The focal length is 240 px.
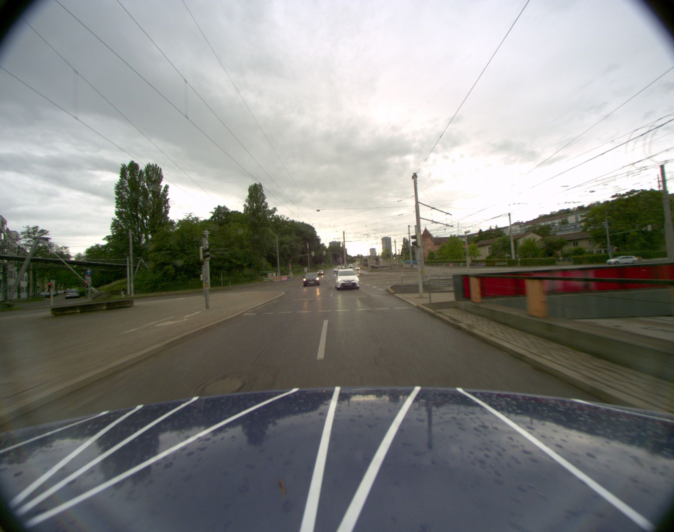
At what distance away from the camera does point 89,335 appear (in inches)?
415

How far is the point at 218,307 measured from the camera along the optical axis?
11940mm

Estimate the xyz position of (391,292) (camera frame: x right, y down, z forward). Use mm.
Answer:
(2935, 1330, 13017)

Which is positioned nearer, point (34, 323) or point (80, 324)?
point (80, 324)

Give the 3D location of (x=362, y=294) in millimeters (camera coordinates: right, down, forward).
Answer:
(1403, 1516, 13573)

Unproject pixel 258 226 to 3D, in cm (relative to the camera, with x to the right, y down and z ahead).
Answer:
(-1701, -899, 5065)

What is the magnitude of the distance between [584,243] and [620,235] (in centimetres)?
1119

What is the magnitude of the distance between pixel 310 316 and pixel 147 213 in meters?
66.4

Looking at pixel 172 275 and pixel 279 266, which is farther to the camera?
pixel 279 266

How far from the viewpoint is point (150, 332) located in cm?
715

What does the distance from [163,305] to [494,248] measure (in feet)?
274

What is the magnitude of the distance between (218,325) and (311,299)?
21.7 feet

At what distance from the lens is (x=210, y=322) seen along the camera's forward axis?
312 inches

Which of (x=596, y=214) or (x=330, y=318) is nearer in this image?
(x=330, y=318)

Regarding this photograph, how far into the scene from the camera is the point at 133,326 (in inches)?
425

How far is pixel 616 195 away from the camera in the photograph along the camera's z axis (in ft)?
171

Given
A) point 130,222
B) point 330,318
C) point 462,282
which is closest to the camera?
point 462,282

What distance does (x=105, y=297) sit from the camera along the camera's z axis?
29781 millimetres

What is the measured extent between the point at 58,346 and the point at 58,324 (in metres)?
7.90

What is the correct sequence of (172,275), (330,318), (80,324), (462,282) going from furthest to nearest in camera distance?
(172,275) > (80,324) > (330,318) > (462,282)

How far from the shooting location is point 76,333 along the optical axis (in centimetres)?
1138

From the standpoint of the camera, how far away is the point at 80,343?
9038mm

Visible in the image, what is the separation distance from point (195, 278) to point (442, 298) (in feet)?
154
